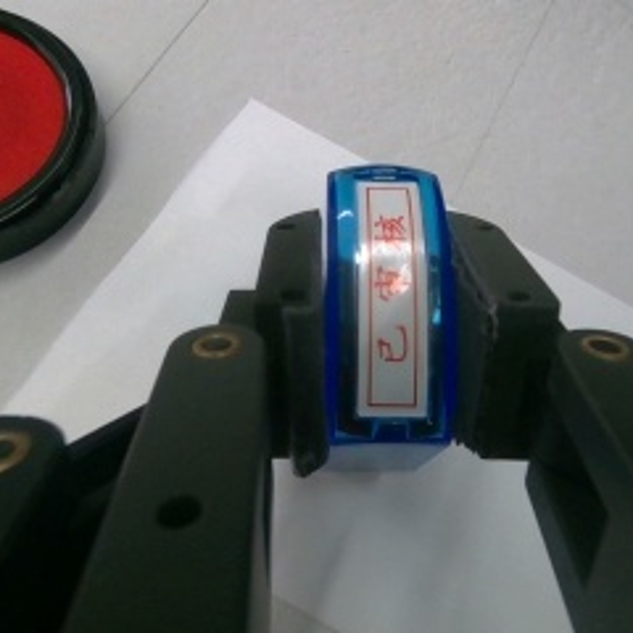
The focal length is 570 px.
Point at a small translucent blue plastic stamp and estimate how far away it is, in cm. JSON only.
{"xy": [389, 283], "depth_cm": 10.0}
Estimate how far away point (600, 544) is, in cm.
6.5
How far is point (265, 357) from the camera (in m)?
0.08
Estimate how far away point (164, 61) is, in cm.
16.0
